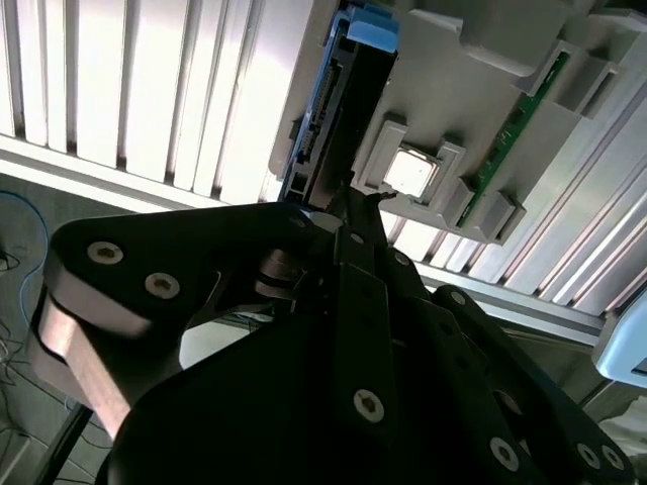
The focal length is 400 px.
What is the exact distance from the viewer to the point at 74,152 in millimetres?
327

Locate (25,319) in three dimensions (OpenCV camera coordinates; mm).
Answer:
(-1195, 321, 1595)

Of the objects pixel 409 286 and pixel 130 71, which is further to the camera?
pixel 130 71

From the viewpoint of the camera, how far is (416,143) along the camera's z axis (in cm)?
30.3

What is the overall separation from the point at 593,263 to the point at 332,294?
371mm

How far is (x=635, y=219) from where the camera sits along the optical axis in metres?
0.34

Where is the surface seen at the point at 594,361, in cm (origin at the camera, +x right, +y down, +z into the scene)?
(26.9, 12.0, 39.1)

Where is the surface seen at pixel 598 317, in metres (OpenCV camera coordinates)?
(0.284, 0.080, 0.406)

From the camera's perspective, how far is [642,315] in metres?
0.35

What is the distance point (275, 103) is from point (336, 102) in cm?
16.5

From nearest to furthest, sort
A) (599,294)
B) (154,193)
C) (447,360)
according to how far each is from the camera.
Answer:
(447,360), (154,193), (599,294)

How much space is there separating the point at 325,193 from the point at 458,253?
0.775 ft

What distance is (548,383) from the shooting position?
9.6 cm

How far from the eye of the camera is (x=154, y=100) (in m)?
0.30

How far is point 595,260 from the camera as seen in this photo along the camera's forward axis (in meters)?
0.37

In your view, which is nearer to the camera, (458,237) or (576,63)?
(576,63)

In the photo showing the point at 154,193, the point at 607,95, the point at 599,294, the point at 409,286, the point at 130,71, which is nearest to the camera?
the point at 409,286

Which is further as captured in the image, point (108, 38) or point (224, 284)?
point (108, 38)

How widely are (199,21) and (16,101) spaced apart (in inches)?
6.35

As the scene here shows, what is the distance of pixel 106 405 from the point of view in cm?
6.8

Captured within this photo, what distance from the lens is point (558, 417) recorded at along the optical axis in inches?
3.33

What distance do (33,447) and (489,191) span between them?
2664mm

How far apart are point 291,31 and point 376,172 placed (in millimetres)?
116
